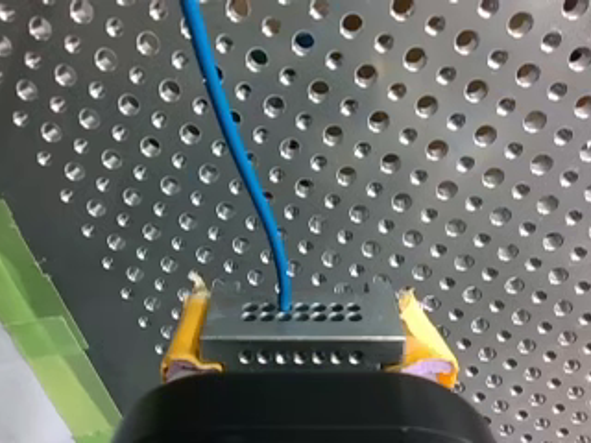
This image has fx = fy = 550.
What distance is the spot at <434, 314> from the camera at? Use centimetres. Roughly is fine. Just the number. 29
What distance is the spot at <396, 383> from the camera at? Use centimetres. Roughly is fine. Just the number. 8
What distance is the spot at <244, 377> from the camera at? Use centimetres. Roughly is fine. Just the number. 8
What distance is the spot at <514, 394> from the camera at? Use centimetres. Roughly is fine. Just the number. 31
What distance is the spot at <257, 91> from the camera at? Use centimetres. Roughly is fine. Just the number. 24
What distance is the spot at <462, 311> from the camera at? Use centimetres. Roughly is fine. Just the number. 28
